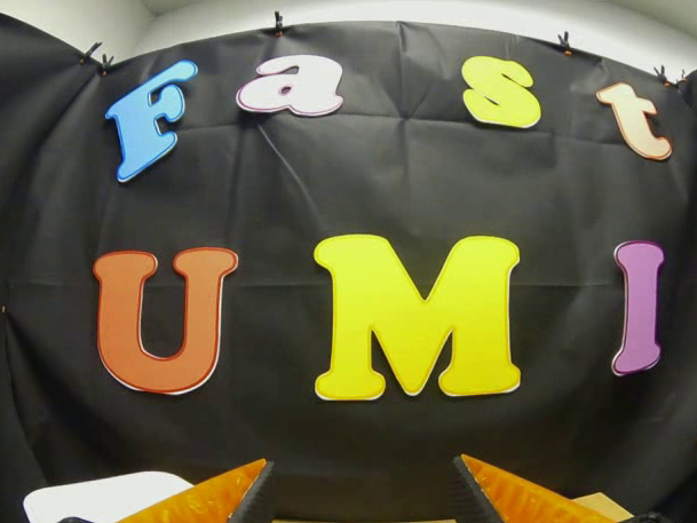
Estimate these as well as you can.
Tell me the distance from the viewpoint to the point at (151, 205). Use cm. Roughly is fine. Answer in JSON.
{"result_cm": 65}
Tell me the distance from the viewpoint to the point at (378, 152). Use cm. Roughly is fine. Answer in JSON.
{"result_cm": 66}
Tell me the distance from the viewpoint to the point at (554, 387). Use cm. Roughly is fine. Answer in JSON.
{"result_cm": 52}
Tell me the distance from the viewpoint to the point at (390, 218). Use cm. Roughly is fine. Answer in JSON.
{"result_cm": 62}
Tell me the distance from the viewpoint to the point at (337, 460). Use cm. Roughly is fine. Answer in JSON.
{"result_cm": 52}
